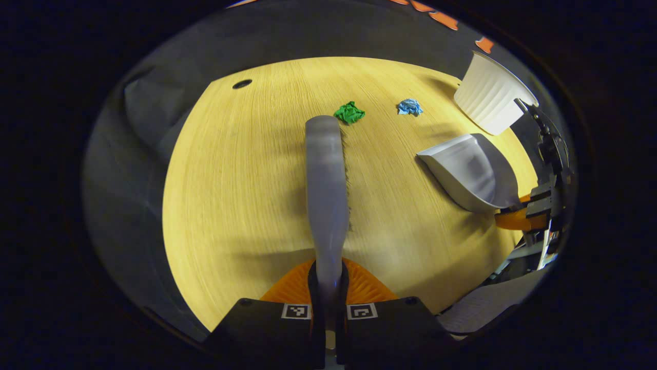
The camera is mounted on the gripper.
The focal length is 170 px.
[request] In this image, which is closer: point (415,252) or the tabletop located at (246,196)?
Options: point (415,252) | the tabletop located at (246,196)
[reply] point (415,252)
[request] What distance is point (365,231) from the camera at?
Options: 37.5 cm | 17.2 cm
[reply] 17.2 cm
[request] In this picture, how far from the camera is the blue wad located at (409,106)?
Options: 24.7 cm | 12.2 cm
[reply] 24.7 cm
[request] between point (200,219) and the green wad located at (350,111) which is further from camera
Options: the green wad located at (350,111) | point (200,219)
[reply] the green wad located at (350,111)
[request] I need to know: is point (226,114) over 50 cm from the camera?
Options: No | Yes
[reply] No
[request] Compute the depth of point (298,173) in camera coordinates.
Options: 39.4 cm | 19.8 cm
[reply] 19.8 cm
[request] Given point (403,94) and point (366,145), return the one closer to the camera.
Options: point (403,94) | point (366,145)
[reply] point (366,145)
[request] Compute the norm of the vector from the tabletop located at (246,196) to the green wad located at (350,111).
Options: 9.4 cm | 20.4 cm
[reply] 20.4 cm
